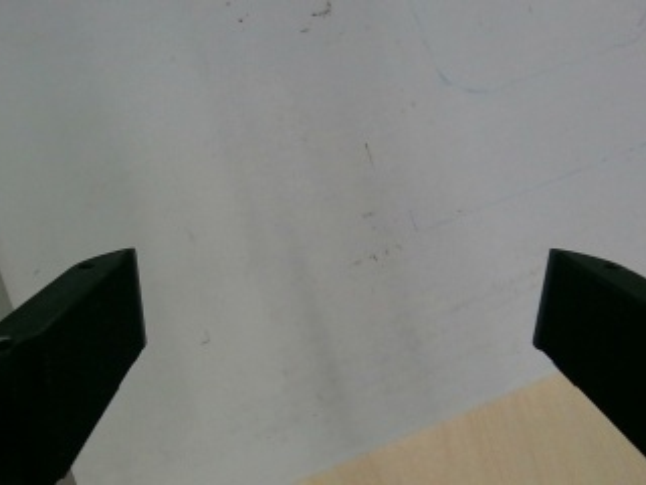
In this image, which is closer: the surface at <590, 87> or the surface at <11, 215>?
Answer: the surface at <11, 215>
At what distance from the camera does the surface at <255, 227> appear?
Answer: 273 millimetres
How far does the surface at <364, 124> lie from the point of view of this shot?
Answer: 287 millimetres
Between the surface at <364, 209> and the surface at <624, 401>, which is nearer the lens?
Answer: the surface at <624, 401>
